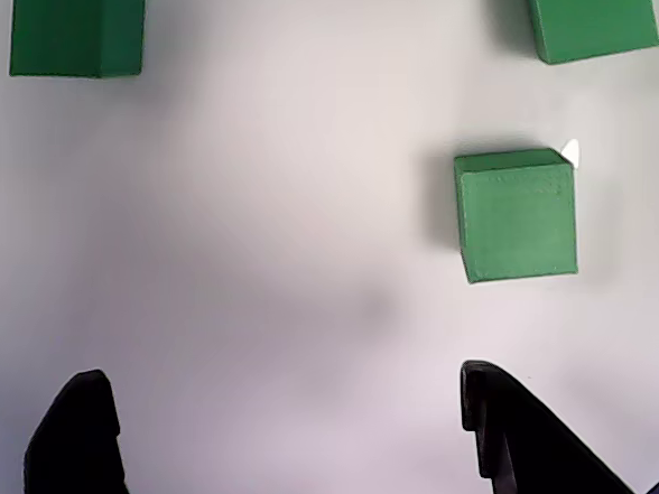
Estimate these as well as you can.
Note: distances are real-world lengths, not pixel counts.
distance from the spot at pixel <205, 86> to the spot at pixel <230, 447>?
Answer: 8.9 cm.
Distance of the spot at pixel <205, 86> from the lens?
Answer: 13.1 cm.
Tell me the distance from the camera to the spot at pixel <467, 127>.
Answer: 12.7 cm.
